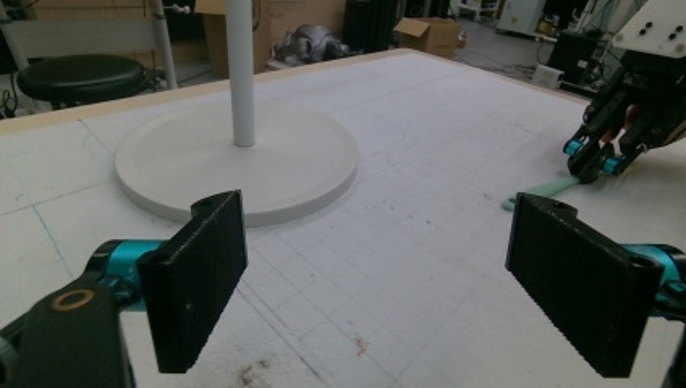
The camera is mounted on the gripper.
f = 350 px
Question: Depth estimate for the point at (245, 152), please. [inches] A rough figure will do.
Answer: 12 inches

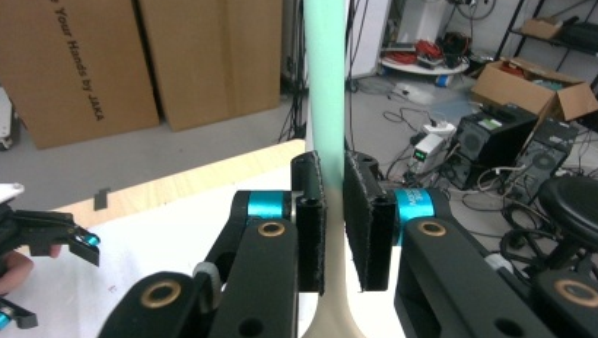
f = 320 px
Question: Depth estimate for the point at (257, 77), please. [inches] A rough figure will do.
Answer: 80 inches

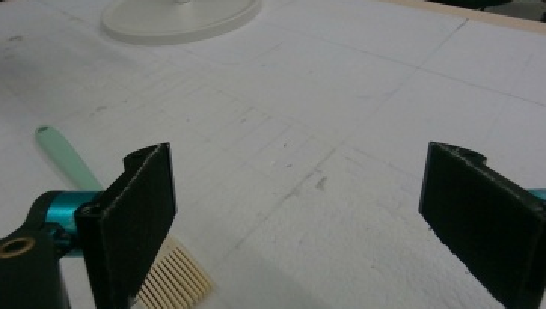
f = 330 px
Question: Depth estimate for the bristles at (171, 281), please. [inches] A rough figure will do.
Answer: 6 inches

